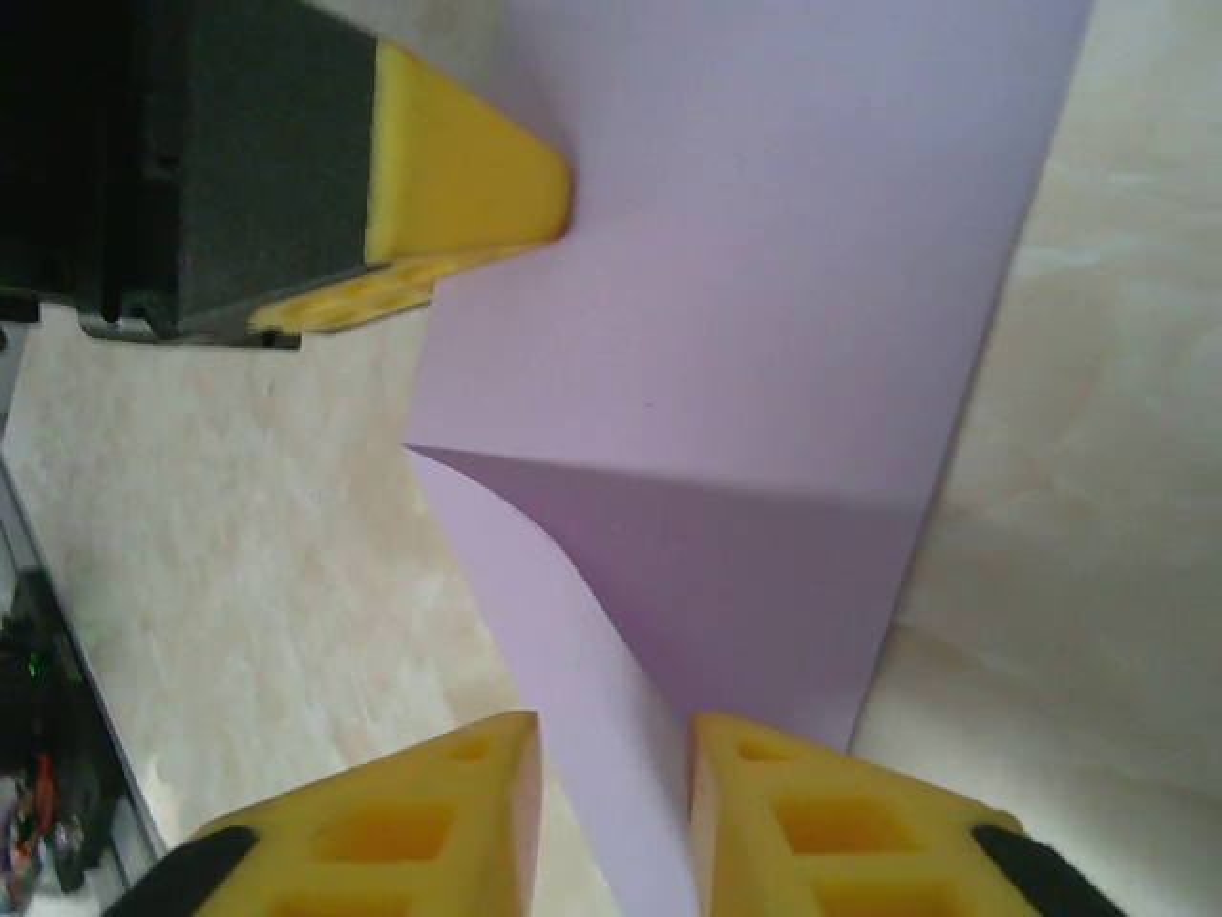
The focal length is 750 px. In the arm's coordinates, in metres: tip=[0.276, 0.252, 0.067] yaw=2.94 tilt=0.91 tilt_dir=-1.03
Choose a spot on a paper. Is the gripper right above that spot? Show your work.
Paper: pixel (764, 289)
Going straight down, the gripper lands at: (813, 703)
Offset right in the picture ≈ -0.002 m
Offset up in the picture ≈ 0.076 m
Picture right, in the arm's axes = (cos(yaw), sin(yaw)) = (cos(2.94), sin(2.94)) = (-0.980, 0.200)
Picture up, in the arm's axes = (-sin(yaw), cos(yaw)) = (-0.200, -0.980)
Move = offset right × picture right + offset up × picture up = -0.002 × (-0.980, 0.200) + 0.076 × (-0.200, -0.980) = (-0.013, -0.075) m
New position = tip + move = (0.276, 0.252) + (-0.013, -0.075) = (0.263, 0.177) m
Length of the move = √((-0.013)² + (-0.075)²) = 0.076 m
Lined up (within 0.02 m)? 0.076 ≥ 0.02, so no
